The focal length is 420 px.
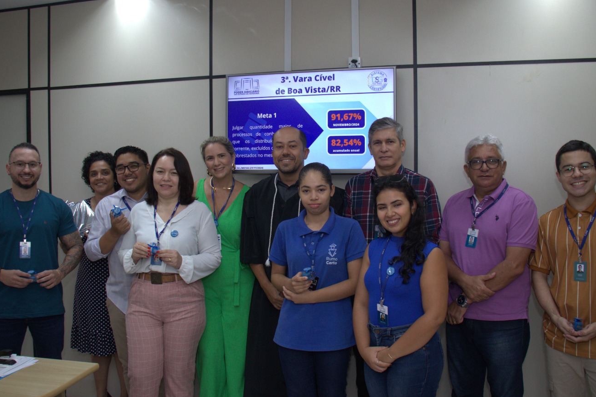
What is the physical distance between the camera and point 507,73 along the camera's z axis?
2730mm

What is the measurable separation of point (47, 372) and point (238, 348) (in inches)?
43.5

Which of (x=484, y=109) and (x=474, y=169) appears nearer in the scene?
(x=474, y=169)

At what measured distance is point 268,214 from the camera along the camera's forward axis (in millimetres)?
2550

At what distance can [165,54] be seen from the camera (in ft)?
11.2

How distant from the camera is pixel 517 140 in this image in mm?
2730

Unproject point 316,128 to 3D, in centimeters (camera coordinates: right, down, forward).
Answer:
(14, -50, 300)

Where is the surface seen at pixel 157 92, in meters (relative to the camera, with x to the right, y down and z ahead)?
(-1.14, -0.87, 3.44)

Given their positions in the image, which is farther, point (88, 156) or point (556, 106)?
point (88, 156)

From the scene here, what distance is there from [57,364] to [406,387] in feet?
5.20

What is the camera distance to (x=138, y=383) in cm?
242

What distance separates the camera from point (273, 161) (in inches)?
117

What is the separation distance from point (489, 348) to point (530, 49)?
192 cm

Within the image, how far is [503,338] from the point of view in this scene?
220 cm

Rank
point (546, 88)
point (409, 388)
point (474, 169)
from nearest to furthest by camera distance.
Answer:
point (409, 388) < point (474, 169) < point (546, 88)

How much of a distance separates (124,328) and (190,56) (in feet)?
6.80

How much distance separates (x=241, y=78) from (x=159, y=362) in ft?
6.52

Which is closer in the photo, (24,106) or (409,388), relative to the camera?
(409,388)

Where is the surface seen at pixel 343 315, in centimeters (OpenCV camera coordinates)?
(23, 59, 213)

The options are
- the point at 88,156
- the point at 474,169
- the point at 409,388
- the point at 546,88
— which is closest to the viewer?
the point at 409,388

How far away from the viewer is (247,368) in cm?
263

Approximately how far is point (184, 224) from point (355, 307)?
1.11 meters

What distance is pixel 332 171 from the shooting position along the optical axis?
9.78 ft
